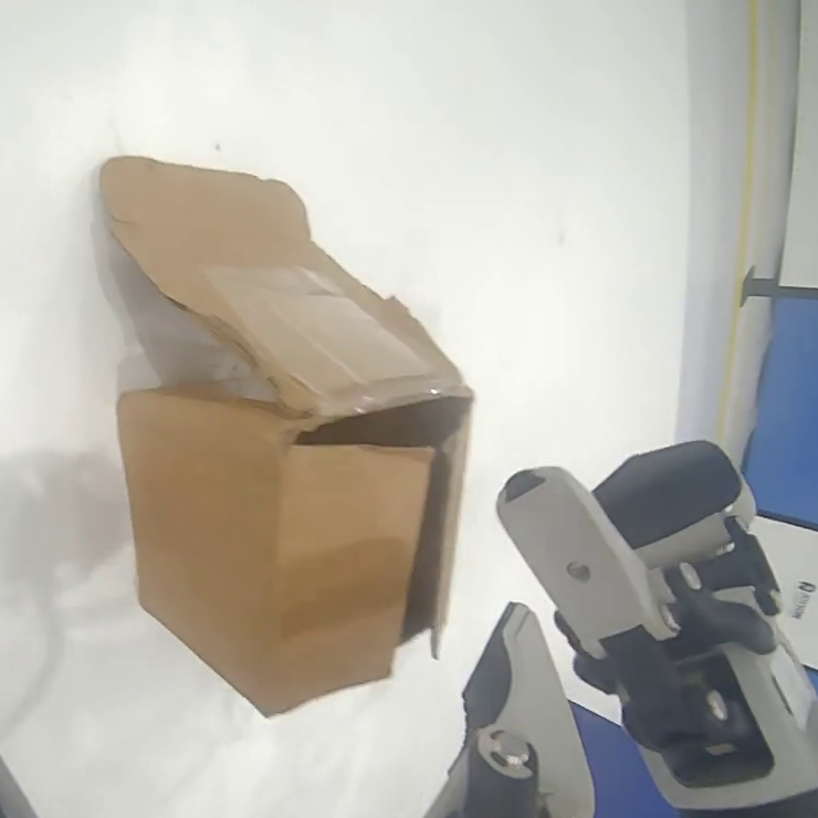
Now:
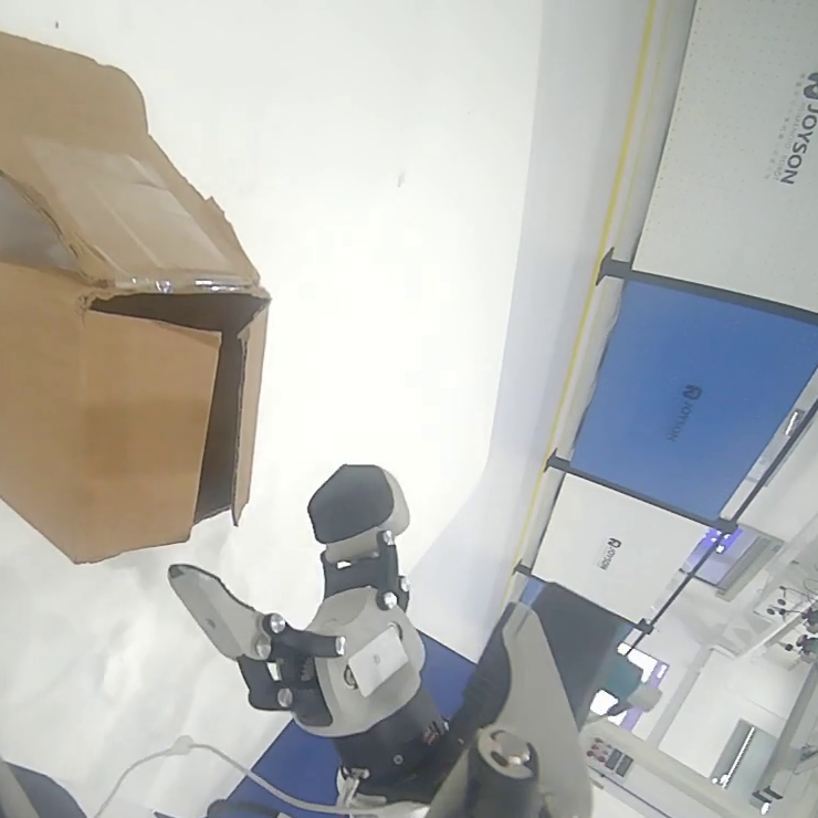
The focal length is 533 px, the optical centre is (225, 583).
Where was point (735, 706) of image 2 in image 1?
out of view
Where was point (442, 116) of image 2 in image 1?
[602, 166]
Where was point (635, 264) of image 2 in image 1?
[782, 280]
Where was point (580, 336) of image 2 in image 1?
[732, 361]
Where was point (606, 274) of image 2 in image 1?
[750, 295]
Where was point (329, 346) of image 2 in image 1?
[497, 422]
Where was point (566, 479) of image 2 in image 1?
hidden
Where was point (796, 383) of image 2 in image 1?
out of view
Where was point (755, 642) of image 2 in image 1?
out of view
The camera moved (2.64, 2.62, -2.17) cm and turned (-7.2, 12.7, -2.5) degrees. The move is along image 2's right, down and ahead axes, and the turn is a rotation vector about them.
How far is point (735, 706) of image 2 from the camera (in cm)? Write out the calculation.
Same point in image 1: out of view, so can't triangulate
Depth by eye ≈ 557.3 cm
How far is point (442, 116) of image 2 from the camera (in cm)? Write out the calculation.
Same point in image 1: (602, 166)
Lens distortion: too large to triangulate
Depth by eye ≈ 31.3 cm
